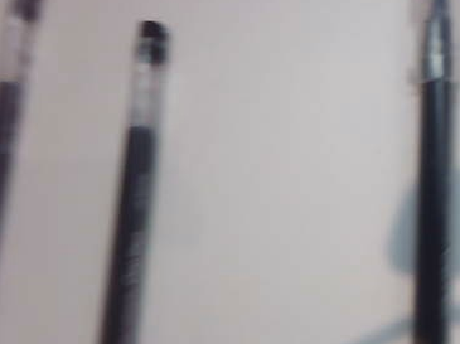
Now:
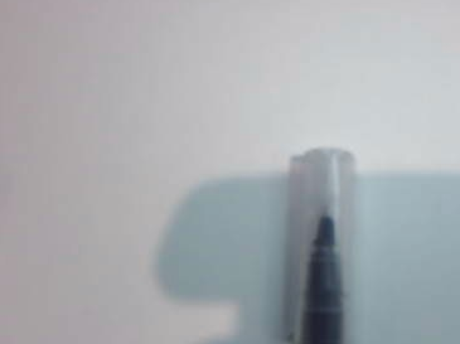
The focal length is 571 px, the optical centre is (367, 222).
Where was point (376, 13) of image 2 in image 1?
out of view
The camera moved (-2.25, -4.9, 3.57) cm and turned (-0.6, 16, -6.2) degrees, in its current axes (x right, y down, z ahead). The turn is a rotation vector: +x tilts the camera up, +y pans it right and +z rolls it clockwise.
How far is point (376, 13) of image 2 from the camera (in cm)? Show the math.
Match in image 1: out of view, so can't triangulate
Estimated depth ≈ 11.2 cm
